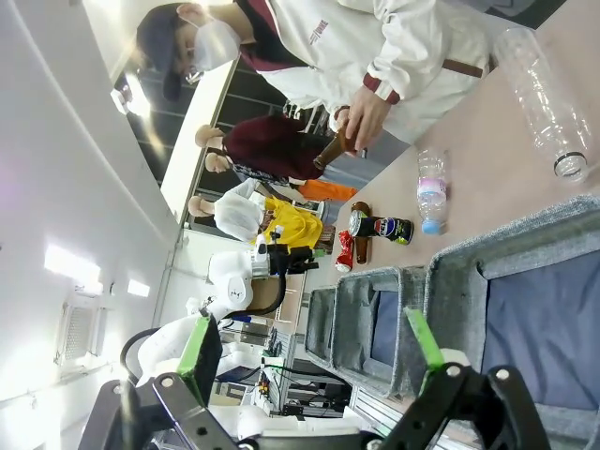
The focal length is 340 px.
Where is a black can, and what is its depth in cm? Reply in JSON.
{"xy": [395, 229], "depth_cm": 68.9}
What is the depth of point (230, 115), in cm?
587.4
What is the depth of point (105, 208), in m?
2.80
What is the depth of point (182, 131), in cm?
545.2
